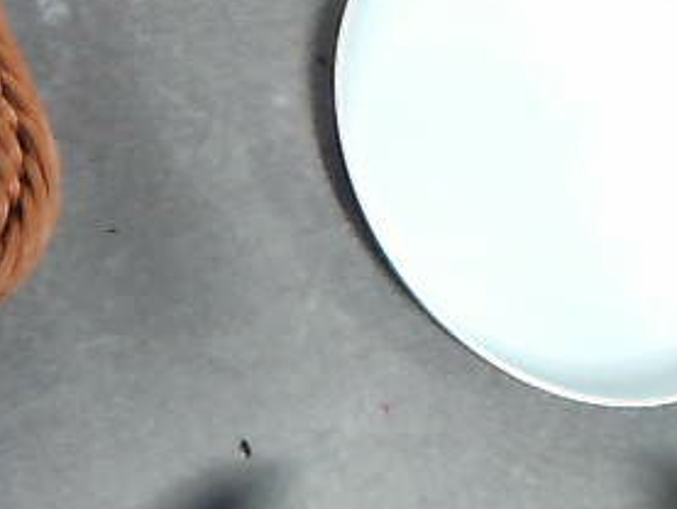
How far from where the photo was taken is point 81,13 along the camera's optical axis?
0.330 metres

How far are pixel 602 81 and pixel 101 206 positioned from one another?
17.8 centimetres

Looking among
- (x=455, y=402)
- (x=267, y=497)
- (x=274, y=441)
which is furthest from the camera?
(x=455, y=402)

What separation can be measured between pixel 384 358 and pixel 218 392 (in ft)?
0.166

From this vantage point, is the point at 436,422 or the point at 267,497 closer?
the point at 267,497

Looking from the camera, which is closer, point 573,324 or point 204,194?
point 204,194

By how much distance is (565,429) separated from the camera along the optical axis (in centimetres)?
34.7

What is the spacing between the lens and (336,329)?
0.331 metres

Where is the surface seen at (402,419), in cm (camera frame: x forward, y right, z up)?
(33.0, 1.9, -4.9)

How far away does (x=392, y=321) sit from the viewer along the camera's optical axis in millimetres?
337

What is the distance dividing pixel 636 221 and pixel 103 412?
7.28 inches

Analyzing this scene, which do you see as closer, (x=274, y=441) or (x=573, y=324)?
(x=274, y=441)

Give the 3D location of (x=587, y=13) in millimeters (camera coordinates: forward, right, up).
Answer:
(388, 89, 86)

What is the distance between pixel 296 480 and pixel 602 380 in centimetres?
10.3

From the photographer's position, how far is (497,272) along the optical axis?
1.146 ft

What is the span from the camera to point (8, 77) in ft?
0.827

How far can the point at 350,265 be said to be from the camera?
0.337 metres

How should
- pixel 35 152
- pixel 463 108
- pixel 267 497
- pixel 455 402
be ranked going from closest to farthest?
pixel 267 497, pixel 35 152, pixel 455 402, pixel 463 108

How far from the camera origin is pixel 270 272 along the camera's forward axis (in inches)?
12.94

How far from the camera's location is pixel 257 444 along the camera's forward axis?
0.315 meters

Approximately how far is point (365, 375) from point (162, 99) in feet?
0.330

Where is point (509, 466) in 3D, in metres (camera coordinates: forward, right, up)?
(0.338, 0.052, -0.065)

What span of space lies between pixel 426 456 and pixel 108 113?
13.5 centimetres
